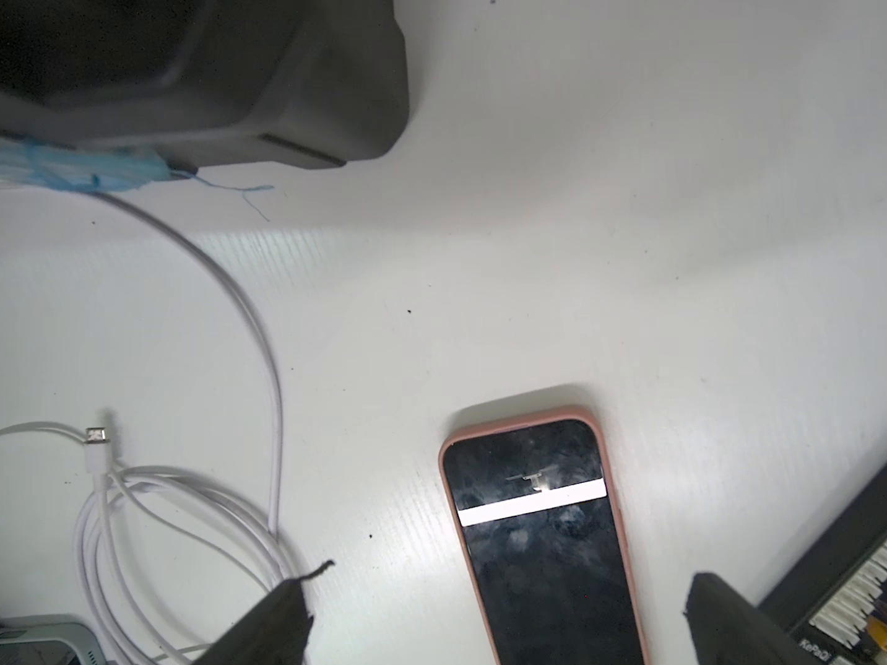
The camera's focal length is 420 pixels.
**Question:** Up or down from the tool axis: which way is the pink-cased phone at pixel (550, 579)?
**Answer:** Go down.

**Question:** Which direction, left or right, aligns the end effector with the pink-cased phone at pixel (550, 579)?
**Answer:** I'm going with right.

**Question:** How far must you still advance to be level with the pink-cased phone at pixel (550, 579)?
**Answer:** About 7 centimetres, forward only.

